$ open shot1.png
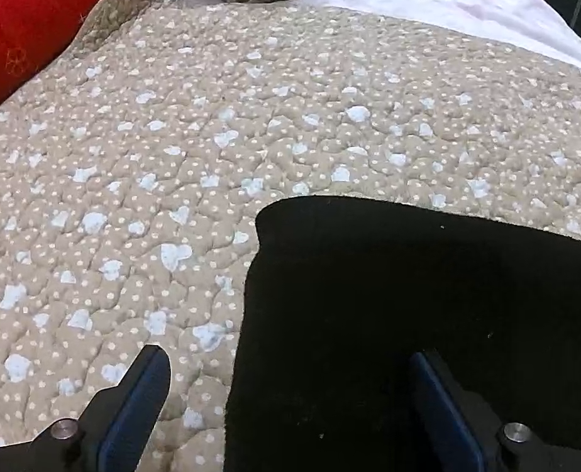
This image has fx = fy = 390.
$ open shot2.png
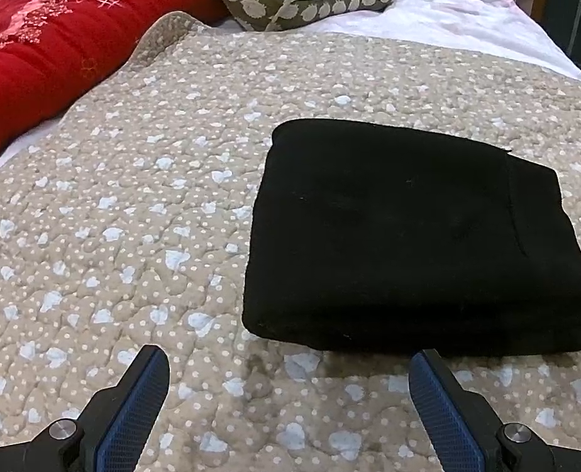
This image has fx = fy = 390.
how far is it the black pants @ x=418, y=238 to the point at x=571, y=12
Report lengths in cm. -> About 341.4 cm
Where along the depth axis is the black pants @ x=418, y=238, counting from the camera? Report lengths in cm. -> About 19.2 cm
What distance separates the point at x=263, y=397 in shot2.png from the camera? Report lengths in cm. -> About 18.1 cm
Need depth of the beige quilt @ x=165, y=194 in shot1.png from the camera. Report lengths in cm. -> About 21.7 cm
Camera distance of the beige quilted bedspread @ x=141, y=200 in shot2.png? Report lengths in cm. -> About 28.7 cm
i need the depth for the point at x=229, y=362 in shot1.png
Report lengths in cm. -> About 15.5 cm
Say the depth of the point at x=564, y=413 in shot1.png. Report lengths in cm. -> About 10.5 cm
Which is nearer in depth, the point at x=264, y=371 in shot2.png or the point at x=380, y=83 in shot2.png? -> The point at x=264, y=371 in shot2.png
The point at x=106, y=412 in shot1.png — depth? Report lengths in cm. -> About 7.8 cm
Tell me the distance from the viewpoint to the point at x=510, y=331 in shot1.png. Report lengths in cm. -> About 12.3 cm
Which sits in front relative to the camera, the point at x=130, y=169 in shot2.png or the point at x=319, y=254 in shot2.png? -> The point at x=319, y=254 in shot2.png
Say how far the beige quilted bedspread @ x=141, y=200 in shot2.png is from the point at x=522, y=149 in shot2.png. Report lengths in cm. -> About 36.0 cm
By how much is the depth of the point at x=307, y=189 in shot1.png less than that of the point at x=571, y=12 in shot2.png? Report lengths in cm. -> 186.8 cm
